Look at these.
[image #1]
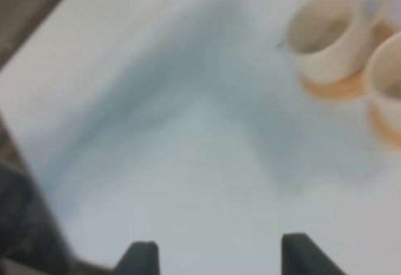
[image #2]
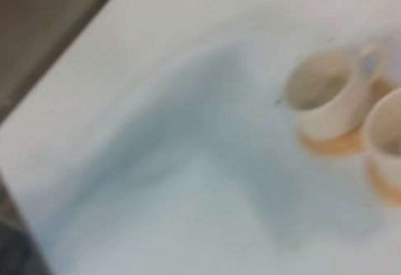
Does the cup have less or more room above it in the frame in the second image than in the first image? more
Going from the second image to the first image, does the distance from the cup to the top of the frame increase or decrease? decrease
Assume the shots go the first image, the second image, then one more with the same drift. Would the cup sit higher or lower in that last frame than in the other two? lower
